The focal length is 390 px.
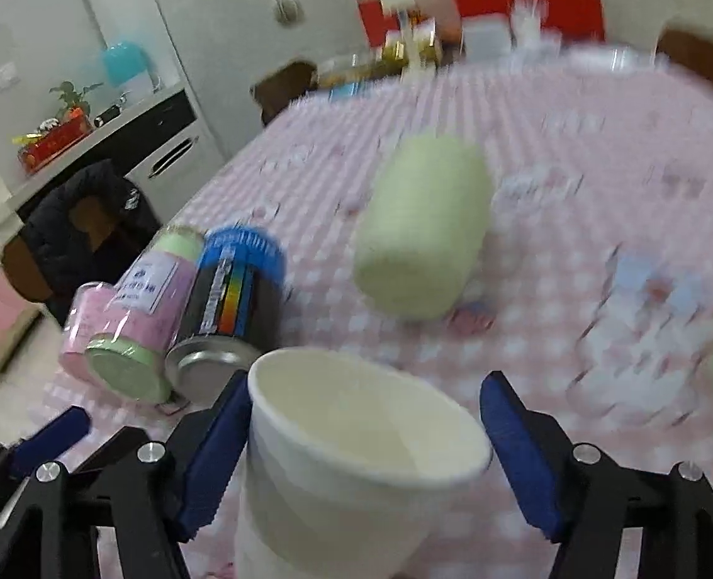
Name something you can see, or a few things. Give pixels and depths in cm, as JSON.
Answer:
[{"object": "upright white paper cup", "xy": [350, 490], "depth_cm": 7.3}]

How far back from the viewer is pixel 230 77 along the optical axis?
1.285 meters

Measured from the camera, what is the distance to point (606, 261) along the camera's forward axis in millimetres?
220

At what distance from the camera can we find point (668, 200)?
24.0cm

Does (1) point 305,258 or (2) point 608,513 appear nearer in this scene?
(2) point 608,513

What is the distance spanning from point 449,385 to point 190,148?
1516 mm

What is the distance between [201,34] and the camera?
3.843 feet

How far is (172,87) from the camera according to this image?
125.7 cm

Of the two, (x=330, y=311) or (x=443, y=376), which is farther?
(x=330, y=311)

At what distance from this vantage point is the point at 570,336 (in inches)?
7.54

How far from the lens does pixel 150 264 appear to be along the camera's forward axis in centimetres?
25.7

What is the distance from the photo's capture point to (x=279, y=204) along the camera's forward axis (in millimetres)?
420

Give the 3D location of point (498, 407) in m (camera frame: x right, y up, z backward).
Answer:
(0.037, -0.032, -0.095)

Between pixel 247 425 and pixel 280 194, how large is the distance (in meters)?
0.375

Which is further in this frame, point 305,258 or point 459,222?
point 305,258

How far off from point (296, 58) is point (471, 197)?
1267mm

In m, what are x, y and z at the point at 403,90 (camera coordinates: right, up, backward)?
(0.084, 0.362, -0.642)

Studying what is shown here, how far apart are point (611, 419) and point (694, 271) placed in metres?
0.132
